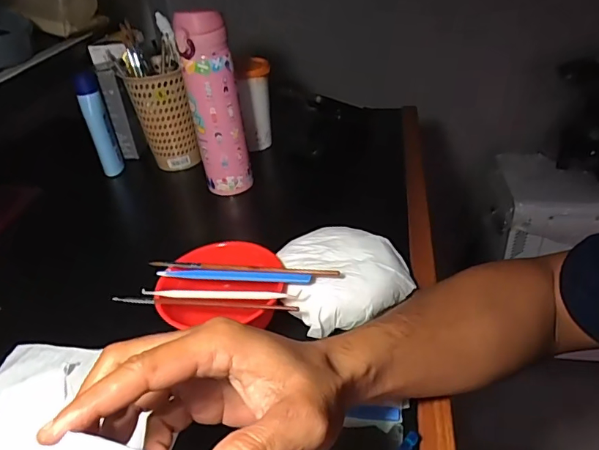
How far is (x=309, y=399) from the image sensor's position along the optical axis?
0.224 meters

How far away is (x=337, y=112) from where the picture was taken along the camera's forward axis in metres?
0.705

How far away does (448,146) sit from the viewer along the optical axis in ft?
3.825

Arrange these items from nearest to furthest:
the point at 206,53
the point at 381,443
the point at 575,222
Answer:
the point at 381,443 < the point at 206,53 < the point at 575,222

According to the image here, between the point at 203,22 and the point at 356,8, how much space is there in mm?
533

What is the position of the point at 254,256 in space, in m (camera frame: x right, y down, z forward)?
(-0.042, 0.030, 0.443)

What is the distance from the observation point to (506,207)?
1032 mm

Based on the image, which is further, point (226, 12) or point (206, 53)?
point (226, 12)

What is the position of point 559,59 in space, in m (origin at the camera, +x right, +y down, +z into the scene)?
(0.512, -0.326, 0.927)

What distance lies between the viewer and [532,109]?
3.371ft

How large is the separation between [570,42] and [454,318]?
789mm

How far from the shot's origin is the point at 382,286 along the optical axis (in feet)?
1.369

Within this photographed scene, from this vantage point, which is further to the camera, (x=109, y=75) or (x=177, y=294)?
(x=109, y=75)

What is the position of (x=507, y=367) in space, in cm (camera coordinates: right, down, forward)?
(15.3, 10.5, 34.6)

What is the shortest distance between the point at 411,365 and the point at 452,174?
3.033 ft

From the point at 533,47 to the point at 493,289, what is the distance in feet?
2.394

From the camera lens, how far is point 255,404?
232 millimetres

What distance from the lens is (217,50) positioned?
0.528 meters

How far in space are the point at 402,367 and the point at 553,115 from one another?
3.050 feet

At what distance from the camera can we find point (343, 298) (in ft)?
1.307

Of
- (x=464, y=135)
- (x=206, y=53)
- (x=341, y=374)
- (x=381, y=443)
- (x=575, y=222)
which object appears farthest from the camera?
(x=464, y=135)

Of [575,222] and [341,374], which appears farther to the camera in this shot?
[575,222]

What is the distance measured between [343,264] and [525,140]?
2.807 feet
